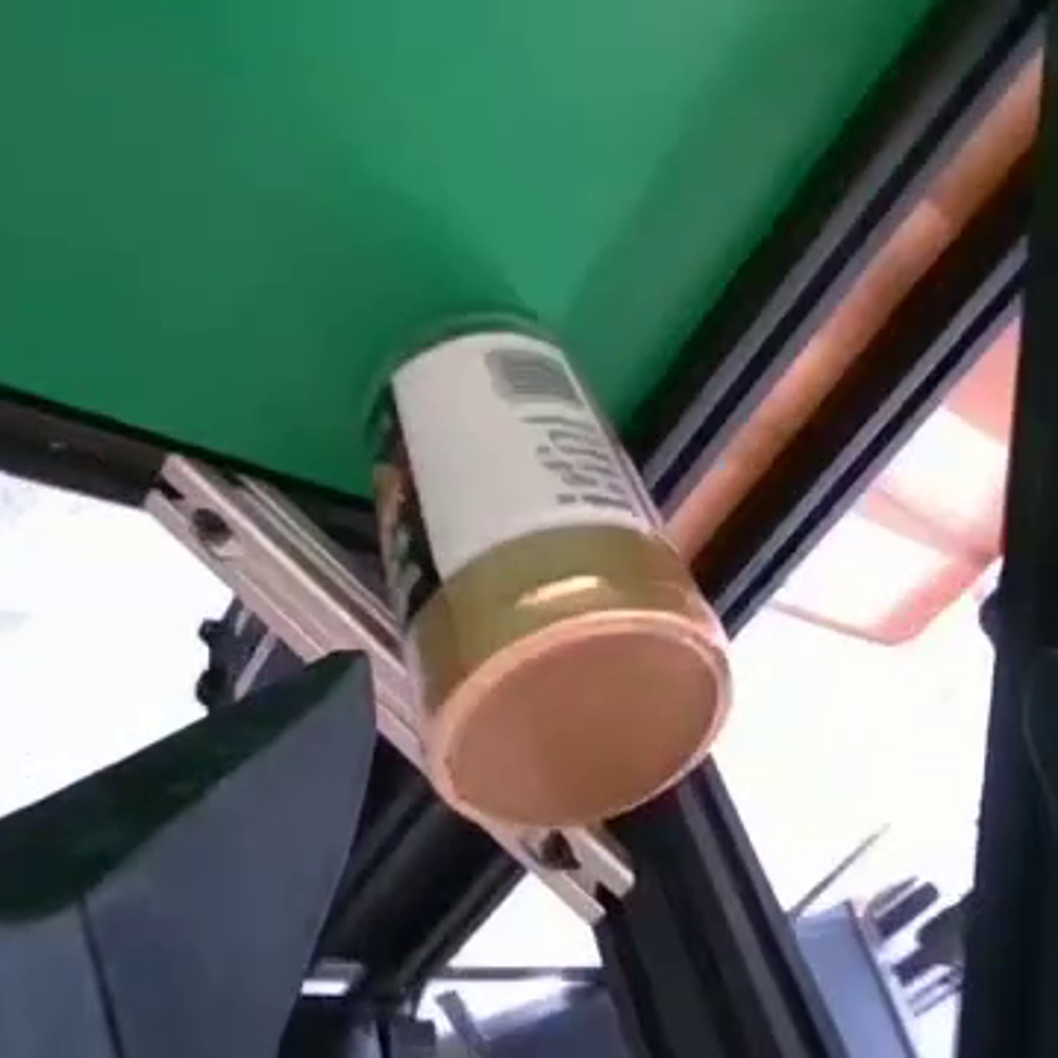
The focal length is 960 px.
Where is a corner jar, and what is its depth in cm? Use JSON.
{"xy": [527, 609], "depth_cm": 17.5}
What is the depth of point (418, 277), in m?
0.234
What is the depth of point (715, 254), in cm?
25.3
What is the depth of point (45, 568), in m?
0.876
